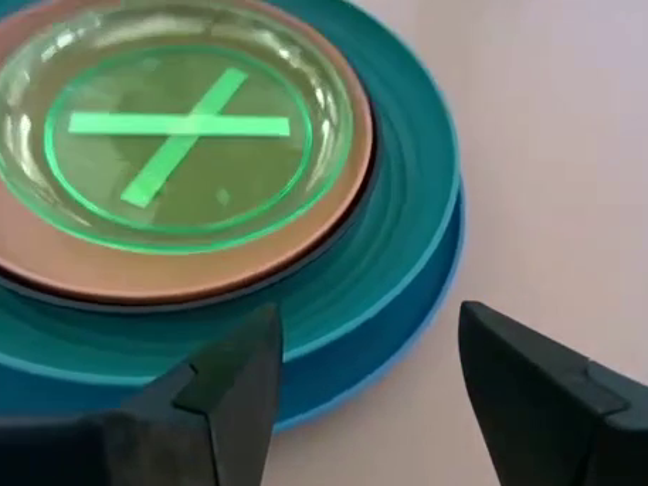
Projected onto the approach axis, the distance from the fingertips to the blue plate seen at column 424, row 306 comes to 78 mm.
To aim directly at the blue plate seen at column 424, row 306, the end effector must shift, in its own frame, down.
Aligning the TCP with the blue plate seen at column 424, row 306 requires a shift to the right.
